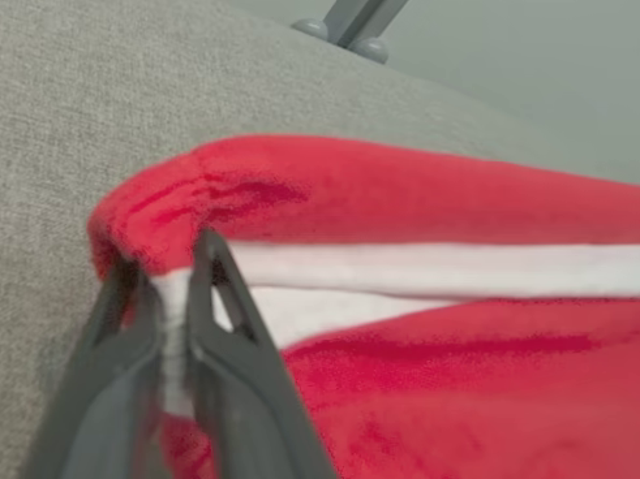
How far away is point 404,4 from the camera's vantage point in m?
0.614

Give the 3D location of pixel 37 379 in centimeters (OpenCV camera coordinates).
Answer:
(-5.4, 2.7, 12.1)

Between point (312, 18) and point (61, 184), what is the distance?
495mm

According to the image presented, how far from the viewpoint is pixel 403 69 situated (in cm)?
67.9

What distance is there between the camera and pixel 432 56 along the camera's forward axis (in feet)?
2.206

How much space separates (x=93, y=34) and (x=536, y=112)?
2.081 ft

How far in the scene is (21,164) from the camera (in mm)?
148

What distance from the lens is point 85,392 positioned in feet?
0.226

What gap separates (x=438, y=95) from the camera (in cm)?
32.3

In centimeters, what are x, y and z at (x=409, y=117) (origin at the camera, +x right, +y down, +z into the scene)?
(3.8, -5.2, 28.5)

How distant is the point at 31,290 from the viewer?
13.0cm

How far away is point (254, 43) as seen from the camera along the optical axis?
0.849 feet

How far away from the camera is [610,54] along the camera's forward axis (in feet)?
2.282

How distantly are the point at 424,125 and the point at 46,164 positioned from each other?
0.178m

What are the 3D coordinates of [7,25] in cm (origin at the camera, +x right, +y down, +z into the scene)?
(-9.5, -6.5, 17.9)
